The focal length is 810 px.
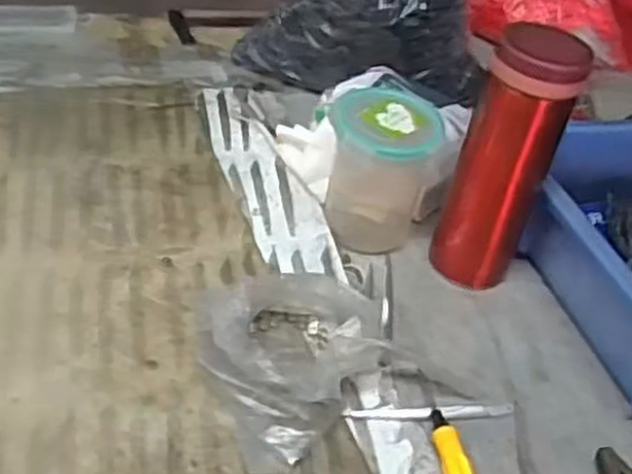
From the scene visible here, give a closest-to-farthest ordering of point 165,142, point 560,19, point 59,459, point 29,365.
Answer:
point 59,459 → point 29,365 → point 165,142 → point 560,19

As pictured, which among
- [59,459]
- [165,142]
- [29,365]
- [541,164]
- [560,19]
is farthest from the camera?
[560,19]

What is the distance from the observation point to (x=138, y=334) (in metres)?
0.521

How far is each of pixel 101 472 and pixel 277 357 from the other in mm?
133

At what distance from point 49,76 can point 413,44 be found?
1.060ft

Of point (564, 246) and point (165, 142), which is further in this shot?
point (165, 142)

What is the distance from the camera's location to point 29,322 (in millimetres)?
509

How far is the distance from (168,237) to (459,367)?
0.225m

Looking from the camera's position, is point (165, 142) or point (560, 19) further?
point (560, 19)

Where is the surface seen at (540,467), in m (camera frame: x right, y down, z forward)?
(0.133, 0.136, 0.497)

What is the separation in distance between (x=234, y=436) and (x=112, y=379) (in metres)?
0.081

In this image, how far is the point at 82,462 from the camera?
1.453ft

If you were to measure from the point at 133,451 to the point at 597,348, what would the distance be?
31.3 cm

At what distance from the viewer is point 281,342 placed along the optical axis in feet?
1.761

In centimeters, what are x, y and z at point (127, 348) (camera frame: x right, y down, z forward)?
(-11.8, 6.9, 50.9)

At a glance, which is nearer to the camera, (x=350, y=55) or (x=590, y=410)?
(x=590, y=410)

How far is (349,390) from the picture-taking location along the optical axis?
0.508 metres

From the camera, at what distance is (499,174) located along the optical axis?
552 mm

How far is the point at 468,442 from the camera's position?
492 mm

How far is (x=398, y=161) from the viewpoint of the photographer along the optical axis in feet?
1.781

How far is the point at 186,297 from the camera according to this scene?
21.92 inches

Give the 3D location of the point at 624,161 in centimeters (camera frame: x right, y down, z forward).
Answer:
(26.8, -6.6, 71.1)

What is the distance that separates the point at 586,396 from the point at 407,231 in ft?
0.574
